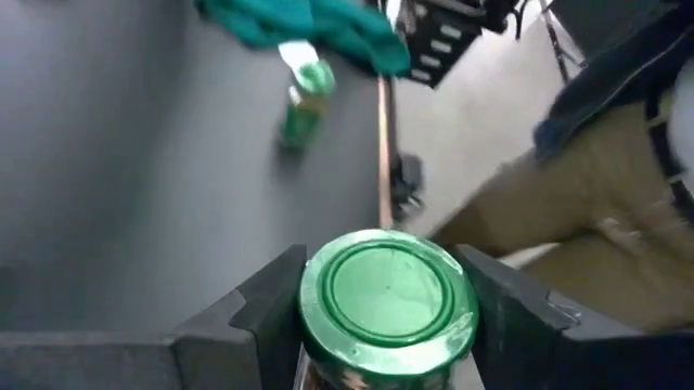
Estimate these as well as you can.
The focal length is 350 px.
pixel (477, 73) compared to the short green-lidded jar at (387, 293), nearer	The short green-lidded jar at (387, 293)
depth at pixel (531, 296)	7.1 cm
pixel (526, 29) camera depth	233.5 cm
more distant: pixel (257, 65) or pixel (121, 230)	Pixel (257, 65)
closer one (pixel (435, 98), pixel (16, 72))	Pixel (16, 72)
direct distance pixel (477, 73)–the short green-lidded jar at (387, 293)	210.6 cm
